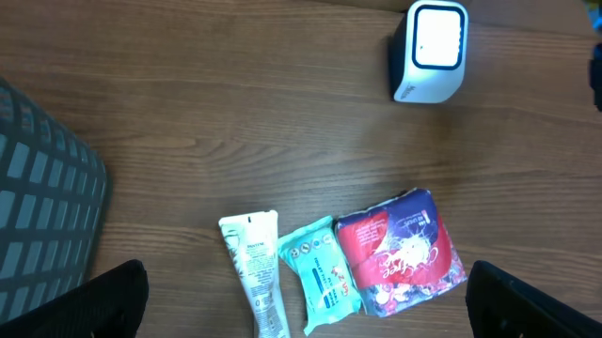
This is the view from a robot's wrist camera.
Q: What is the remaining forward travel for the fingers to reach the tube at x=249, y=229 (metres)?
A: Around 0.242 meters.
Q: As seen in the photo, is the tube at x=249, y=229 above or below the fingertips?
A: Above.
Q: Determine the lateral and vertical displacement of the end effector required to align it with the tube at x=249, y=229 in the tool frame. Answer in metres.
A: Left 0.067 meters, down 0.165 meters.
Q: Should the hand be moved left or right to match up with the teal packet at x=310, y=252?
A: Right.
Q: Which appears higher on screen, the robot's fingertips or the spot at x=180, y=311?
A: The robot's fingertips.
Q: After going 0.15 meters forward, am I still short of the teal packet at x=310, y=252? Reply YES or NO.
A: YES.
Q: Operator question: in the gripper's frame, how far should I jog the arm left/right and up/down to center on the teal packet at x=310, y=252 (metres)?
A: Right 0.010 meters, down 0.192 meters.
